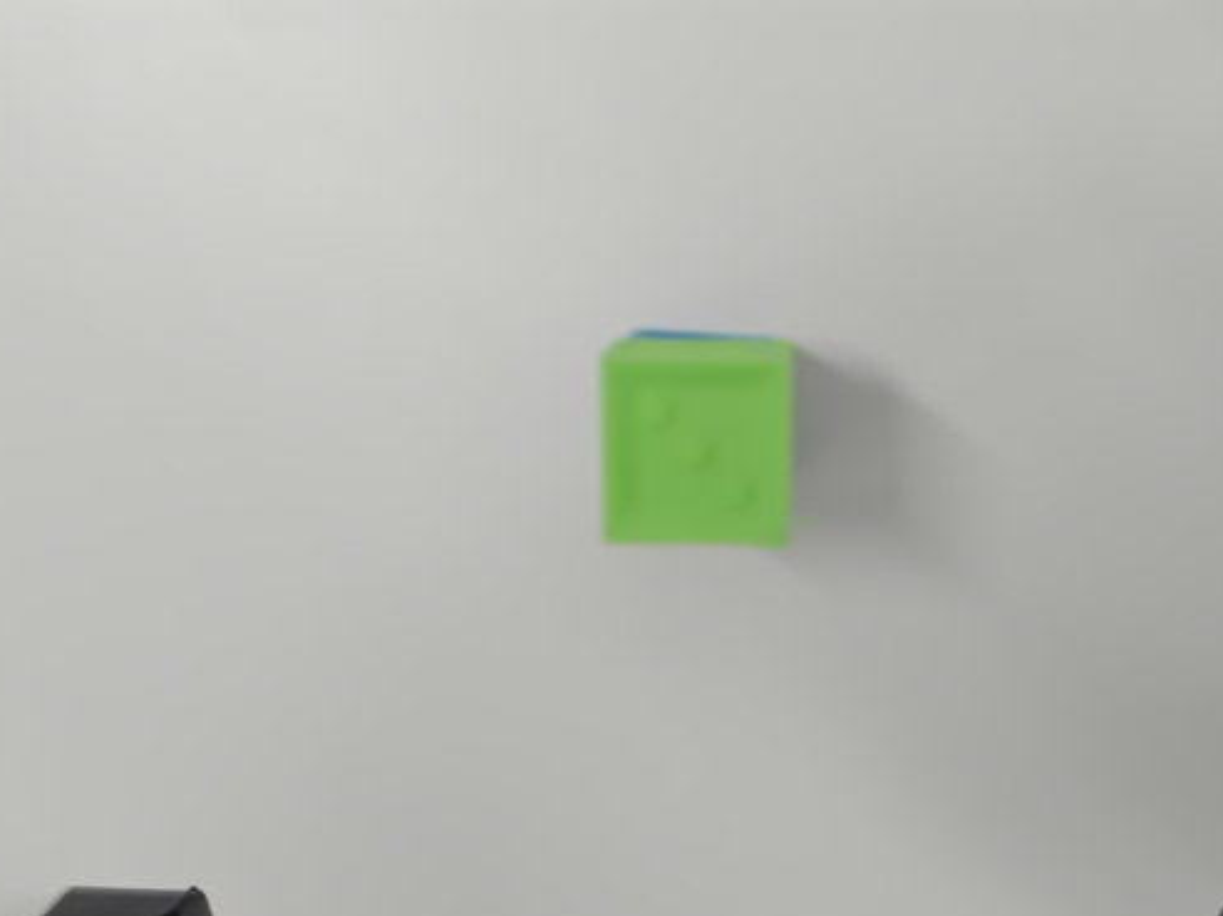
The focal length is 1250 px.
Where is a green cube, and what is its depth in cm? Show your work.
Pixel: (695, 403)
Edge pixels: (604, 440), (792, 440)
Size in the image = 792 - 604 = 188 px
True size ≈ 5.3 cm
Depth = focal length * true size / size in the image = 1250 * 5.3 / 188 = 35.2 cm
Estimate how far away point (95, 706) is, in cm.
48.0
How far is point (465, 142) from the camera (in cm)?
42.8
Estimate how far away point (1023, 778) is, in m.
0.491
